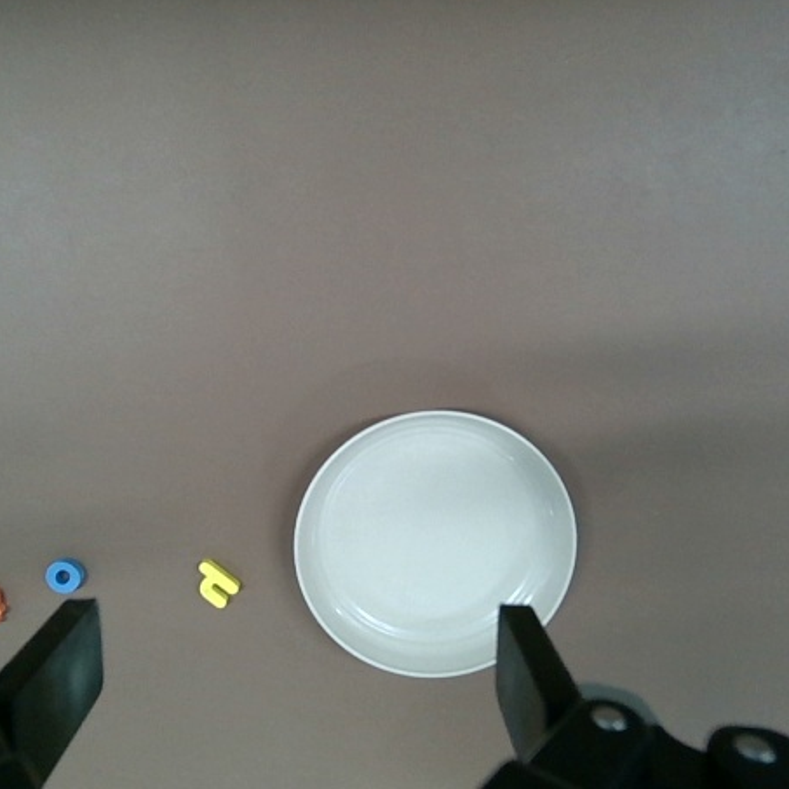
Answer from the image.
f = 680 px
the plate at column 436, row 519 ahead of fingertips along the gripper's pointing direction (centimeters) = 31.7
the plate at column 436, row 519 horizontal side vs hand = right
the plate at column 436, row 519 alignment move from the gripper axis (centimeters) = right: 7.7, down: 8.4
